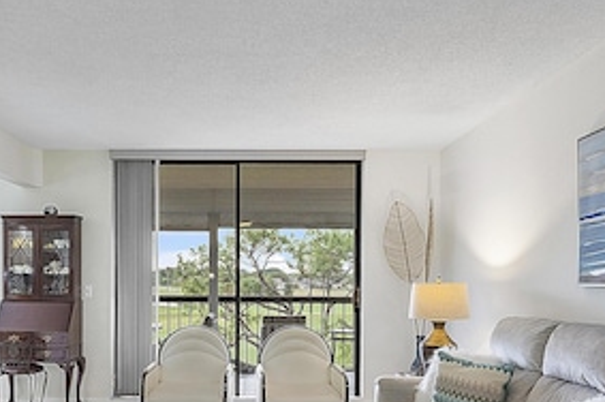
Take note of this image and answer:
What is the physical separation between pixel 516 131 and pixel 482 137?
0.66m

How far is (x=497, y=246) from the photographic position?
4888mm

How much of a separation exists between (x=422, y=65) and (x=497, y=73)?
524 millimetres

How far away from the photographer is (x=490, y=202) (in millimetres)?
5035

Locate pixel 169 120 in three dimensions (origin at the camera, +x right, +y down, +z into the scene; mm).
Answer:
(-1041, -604, 5067)

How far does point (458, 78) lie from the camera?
4.17 metres

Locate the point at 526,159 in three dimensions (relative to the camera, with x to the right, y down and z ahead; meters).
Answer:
(1.45, -0.25, 4.42)

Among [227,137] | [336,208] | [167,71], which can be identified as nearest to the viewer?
[167,71]

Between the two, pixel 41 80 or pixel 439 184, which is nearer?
pixel 41 80

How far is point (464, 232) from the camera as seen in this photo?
560 cm

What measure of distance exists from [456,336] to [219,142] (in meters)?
2.69

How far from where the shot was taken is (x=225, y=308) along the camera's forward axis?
638 cm

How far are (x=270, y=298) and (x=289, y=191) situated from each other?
43.2 inches

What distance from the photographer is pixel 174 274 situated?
6401mm

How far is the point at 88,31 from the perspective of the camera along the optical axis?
3.26 metres

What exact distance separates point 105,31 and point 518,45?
7.02 feet

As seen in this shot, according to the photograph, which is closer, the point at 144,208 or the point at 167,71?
the point at 167,71

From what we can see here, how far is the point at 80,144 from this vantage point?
598cm

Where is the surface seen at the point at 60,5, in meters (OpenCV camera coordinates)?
(-1.09, -0.86, 2.96)

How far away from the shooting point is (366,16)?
10.4 ft

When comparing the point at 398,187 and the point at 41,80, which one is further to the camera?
the point at 398,187

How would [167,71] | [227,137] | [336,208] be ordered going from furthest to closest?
[336,208] > [227,137] > [167,71]

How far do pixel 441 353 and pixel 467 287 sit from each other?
1.36m
